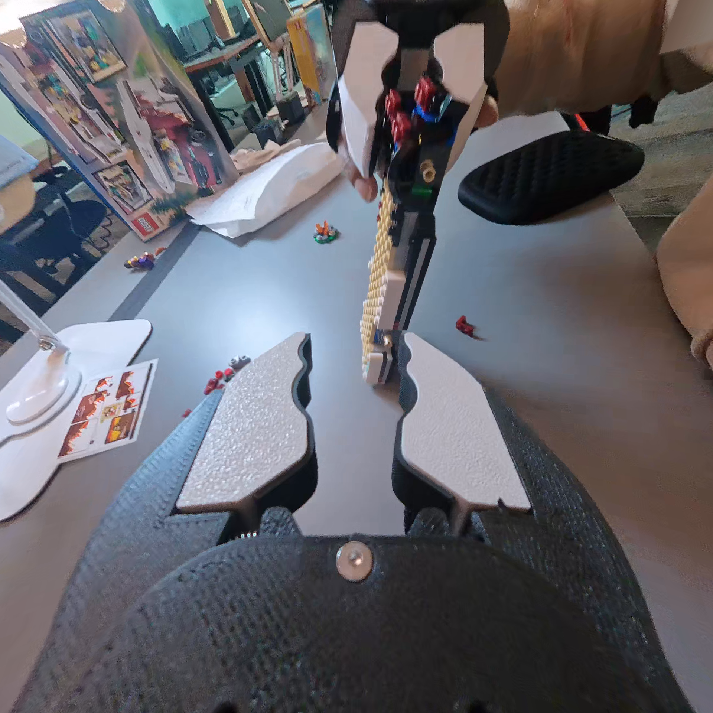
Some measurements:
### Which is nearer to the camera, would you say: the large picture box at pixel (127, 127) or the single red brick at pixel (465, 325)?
single red brick

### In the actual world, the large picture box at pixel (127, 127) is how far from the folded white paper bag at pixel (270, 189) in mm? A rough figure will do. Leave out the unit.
248

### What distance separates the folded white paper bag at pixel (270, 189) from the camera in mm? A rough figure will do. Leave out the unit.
425

